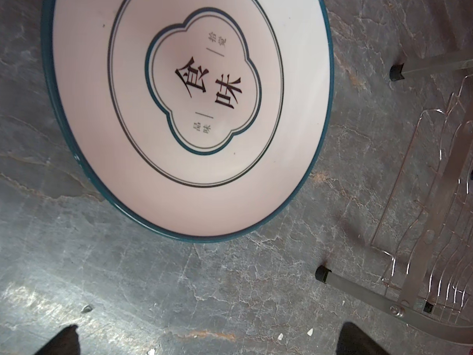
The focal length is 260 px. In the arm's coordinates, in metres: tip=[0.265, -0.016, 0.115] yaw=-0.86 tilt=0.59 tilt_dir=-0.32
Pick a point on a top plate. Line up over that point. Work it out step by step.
Top plate: pixel (187, 51)
Going straight down, the gripper lands at: (136, 241)
Gap right in the picture ≈ 0.034 m
Gap up in the picture ≈ 0.118 m
Picture right, in the arm's axes = (cos(yaw), sin(yaw)) = (cos(-0.86), sin(-0.86)) = (0.652, -0.758)
Picture up, in the arm's axes = (-sin(yaw), cos(yaw)) = (0.758, 0.652)
Move = gap right × picture right + gap up × picture up = 0.034 × (0.652, -0.758) + 0.118 × (0.758, 0.652) = (0.112, 0.051) m
New position = tip + move = (0.265, -0.016) + (0.112, 0.051) = (0.377, 0.035) m
Distance to move = √(0.112² + 0.051²) = 0.123 m
Already lined up (within 0.02 m)? 0.123 ≥ 0.02, so no
